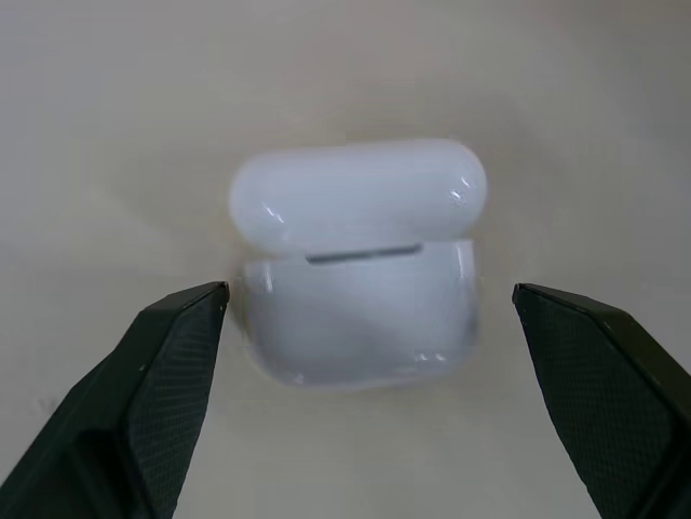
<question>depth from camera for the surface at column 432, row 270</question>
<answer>88 millimeters</answer>
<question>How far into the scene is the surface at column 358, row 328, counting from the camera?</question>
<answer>88 millimeters</answer>
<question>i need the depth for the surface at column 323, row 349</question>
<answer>88 millimeters</answer>
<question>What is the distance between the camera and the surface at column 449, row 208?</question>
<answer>81 millimeters</answer>
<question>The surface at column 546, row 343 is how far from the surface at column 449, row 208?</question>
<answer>34 millimeters</answer>
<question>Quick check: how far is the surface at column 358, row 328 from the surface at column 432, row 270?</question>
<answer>19 millimeters</answer>
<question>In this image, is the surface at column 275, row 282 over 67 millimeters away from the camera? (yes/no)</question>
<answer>yes</answer>
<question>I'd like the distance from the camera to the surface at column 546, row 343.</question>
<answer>86 millimeters</answer>
